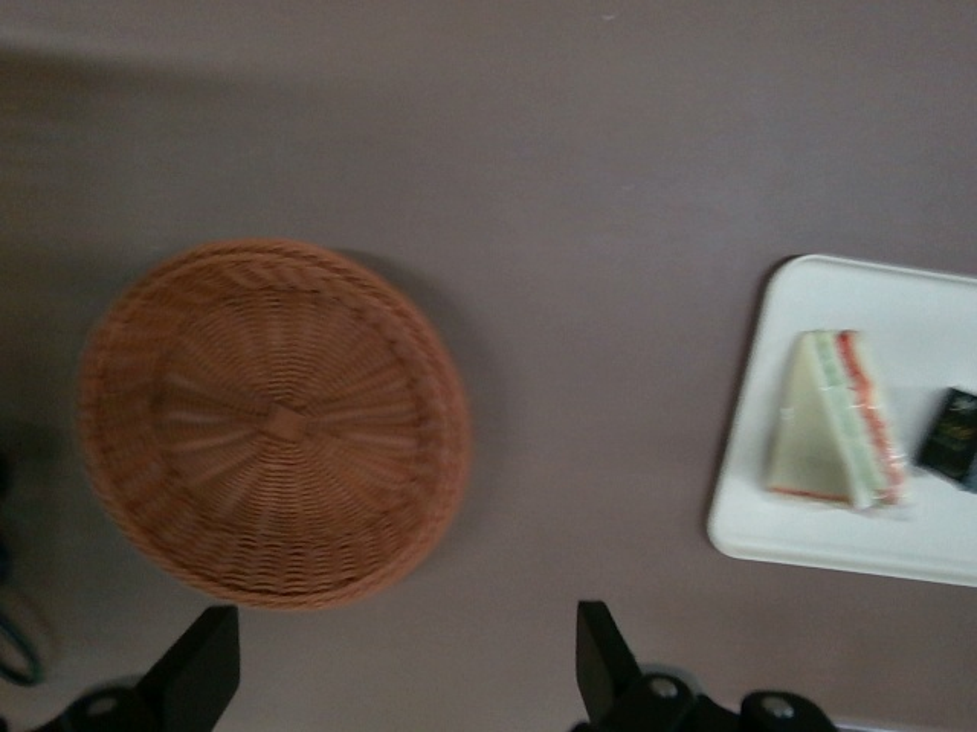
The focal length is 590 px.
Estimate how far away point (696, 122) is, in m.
0.44
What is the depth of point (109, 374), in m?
0.44
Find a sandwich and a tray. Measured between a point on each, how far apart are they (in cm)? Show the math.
Sandwich: at (835, 420), depth ≈ 42.6 cm
Tray: at (794, 534), depth ≈ 51.6 cm
Difference across the image ≈ 10.9 cm
Depth difference = 51.6 − 42.6 = 9.0 cm
Total distance = √(difference across the image² + depth difference²) = √(10.9² + 9.0²) = 14.1 cm
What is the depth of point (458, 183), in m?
0.45
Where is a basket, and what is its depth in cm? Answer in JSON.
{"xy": [275, 420], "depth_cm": 48.2}
